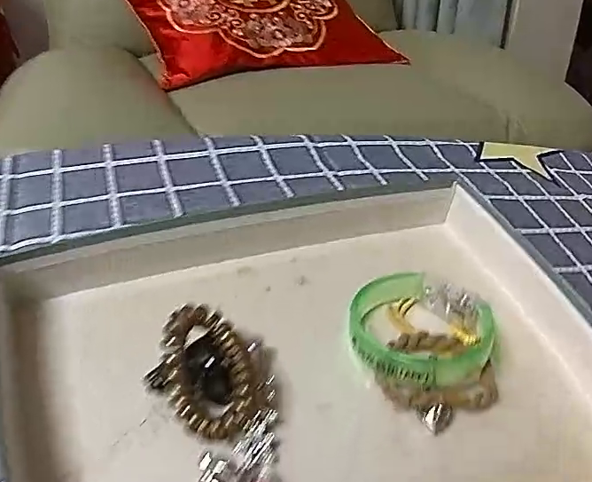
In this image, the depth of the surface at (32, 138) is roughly 561 millimetres.
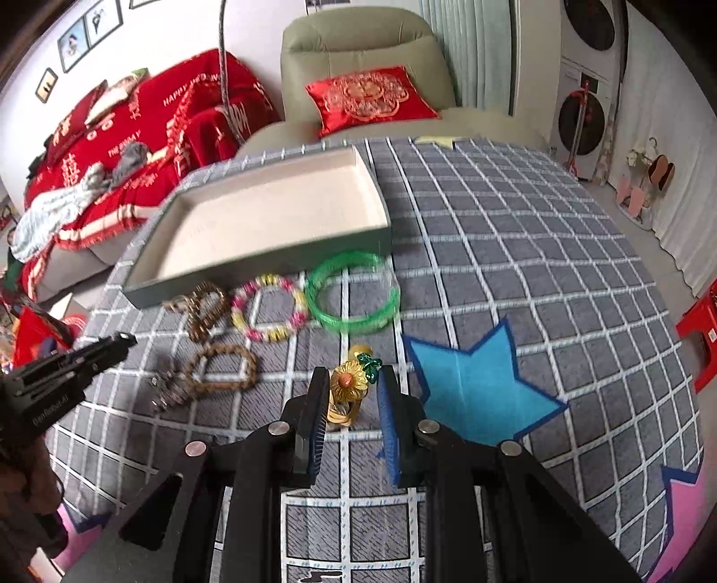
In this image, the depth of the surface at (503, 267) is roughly 223 millimetres.
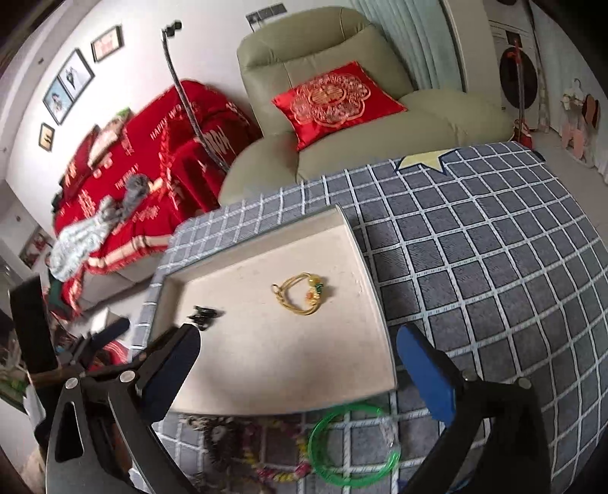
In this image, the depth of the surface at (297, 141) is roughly 853 millimetres.
